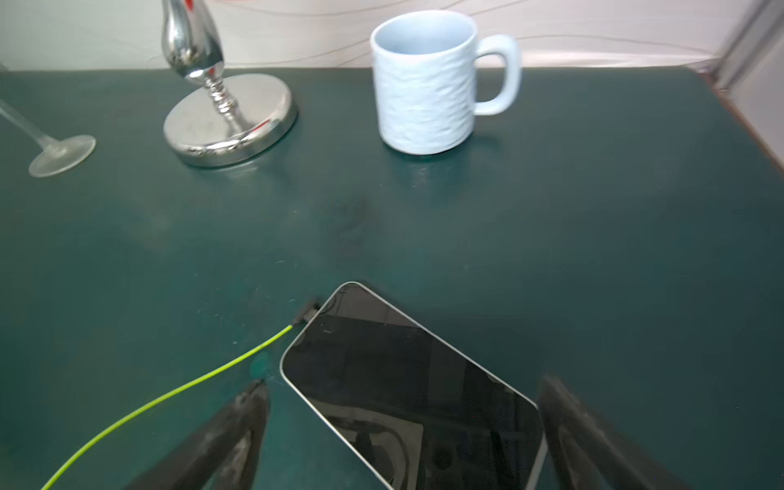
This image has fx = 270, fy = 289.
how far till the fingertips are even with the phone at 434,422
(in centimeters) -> 3.5 cm
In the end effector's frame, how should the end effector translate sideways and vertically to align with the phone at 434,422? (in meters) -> 0.019 m right, then 0.069 m down
